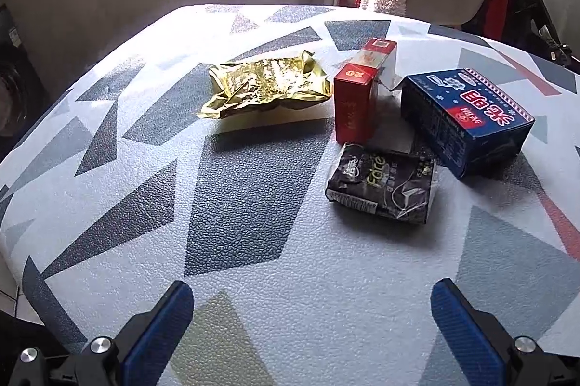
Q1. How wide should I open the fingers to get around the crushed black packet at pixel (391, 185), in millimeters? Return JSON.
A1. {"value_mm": 62}

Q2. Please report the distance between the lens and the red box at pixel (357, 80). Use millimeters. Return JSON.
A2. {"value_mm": 178}

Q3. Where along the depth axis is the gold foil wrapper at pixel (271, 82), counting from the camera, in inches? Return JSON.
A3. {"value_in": 9.6}

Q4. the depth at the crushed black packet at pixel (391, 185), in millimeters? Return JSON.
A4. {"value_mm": 176}

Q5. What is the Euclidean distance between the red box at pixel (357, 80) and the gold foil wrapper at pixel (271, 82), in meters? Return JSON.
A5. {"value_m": 0.097}

